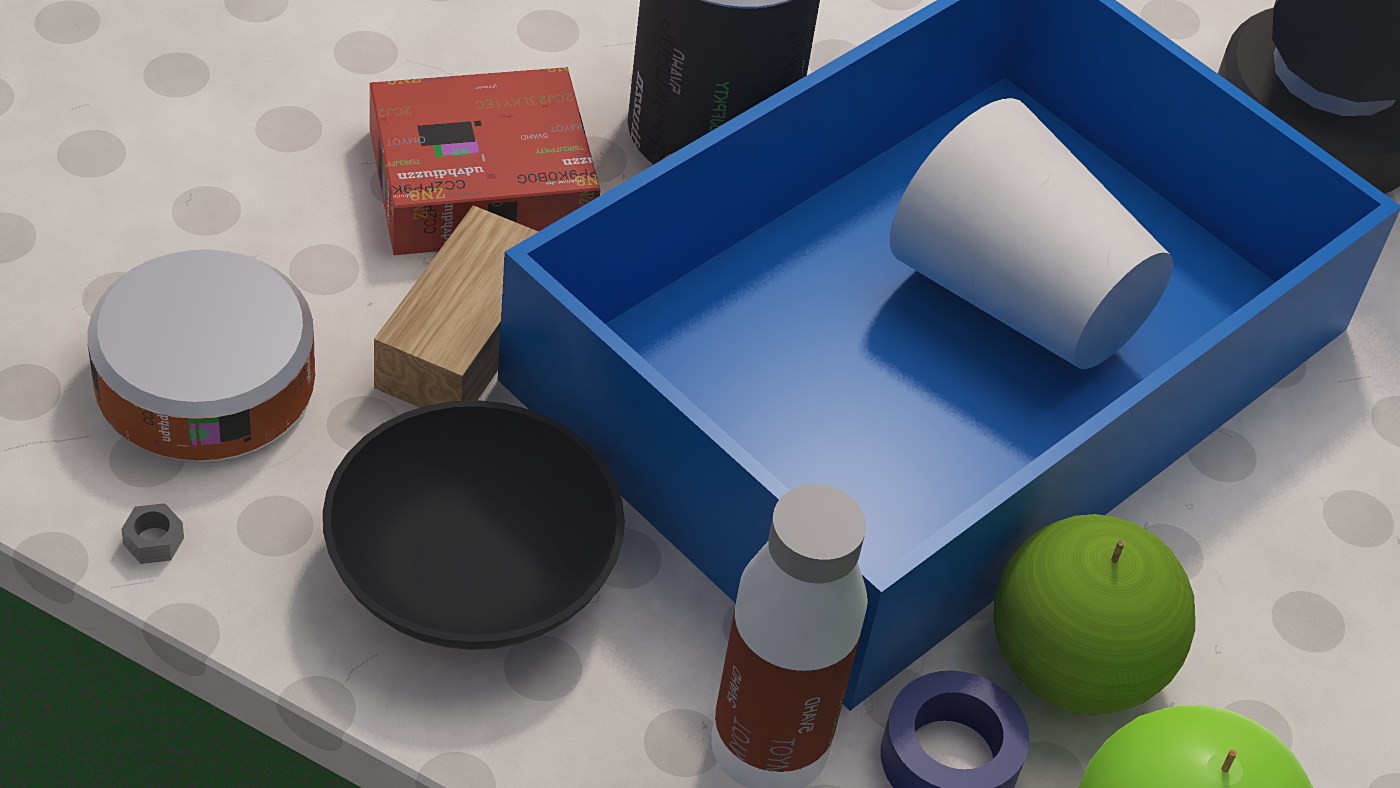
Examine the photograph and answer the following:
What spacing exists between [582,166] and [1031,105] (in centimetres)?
22.0

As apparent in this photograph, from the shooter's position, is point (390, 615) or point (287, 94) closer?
point (390, 615)

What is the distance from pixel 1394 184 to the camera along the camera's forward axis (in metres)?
1.10

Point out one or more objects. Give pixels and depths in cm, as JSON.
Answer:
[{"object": "cup", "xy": [1030, 236], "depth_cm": 97.3}, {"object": "block", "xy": [450, 318], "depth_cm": 97.0}]

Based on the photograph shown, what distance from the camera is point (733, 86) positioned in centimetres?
102.2

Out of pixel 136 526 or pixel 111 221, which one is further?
pixel 111 221

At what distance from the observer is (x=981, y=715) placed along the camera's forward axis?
89.8 cm

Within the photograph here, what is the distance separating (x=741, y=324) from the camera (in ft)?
3.34

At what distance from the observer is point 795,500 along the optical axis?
0.80 metres

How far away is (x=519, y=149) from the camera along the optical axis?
1033mm

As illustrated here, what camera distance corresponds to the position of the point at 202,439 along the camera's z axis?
936mm

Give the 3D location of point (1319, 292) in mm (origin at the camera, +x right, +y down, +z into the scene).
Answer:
(247, -40, 992)

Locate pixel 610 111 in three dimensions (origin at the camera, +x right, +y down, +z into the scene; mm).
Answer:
(-39, -124, 1096)

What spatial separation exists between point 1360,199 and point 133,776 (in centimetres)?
104.3

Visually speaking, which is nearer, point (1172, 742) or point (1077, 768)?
point (1172, 742)

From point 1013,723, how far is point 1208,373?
16.5 cm

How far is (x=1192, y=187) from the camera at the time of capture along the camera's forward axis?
1074 millimetres

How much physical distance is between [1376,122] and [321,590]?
504mm
